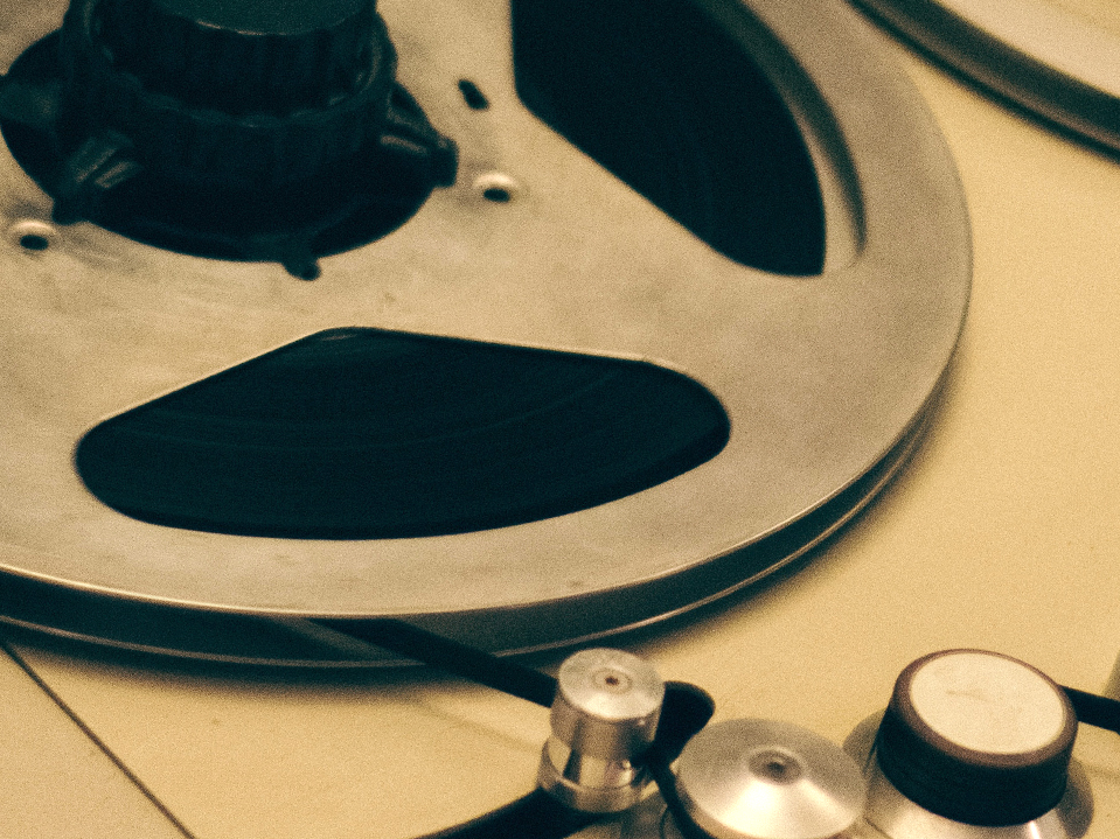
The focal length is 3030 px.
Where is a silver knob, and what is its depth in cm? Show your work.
Location: (769, 788)
Opposite edges: (675, 767), (863, 808)
Size in the image = sqrt((863 - 675)**2 + (808 - 767)**2) = 192 px
Actual size ~ 3.3 cm
Distance from the camera = focal length * actual size / size in the image = 3030 * 3.3 / 192 = 52.1 cm
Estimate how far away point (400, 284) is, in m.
0.62
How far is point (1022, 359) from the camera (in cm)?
68.4
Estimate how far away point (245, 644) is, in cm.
54.7
